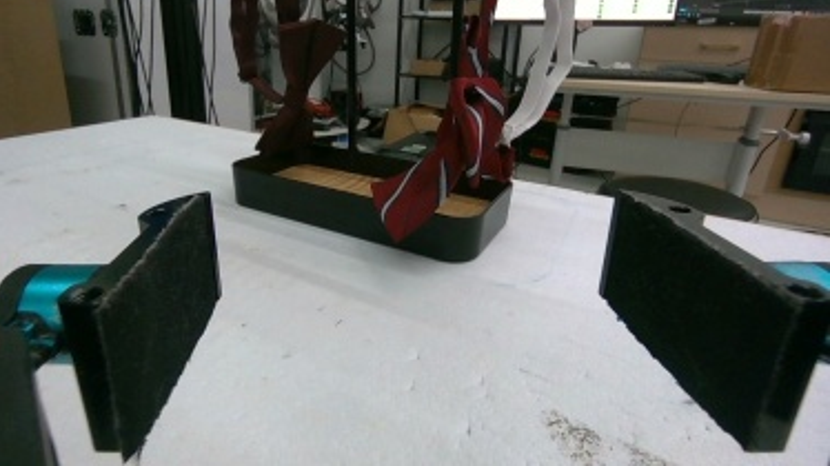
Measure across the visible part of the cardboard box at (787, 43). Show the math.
Physical size: about 17.3 cm
Opposite edges: (787, 16), (787, 89)
Apparent size = 89 - 16 = 73 px
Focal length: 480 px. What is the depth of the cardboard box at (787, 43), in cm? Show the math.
Depth = focal length * physical size / apparent size = 480 * 17.3 / 73 = 113.8 cm
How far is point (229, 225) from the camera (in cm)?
33.7
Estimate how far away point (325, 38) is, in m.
0.338
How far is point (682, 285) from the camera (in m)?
0.081
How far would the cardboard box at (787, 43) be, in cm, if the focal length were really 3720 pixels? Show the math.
Depth = focal length * physical size / apparent size = 3720 * 17.3 / 73 = 881.6 cm
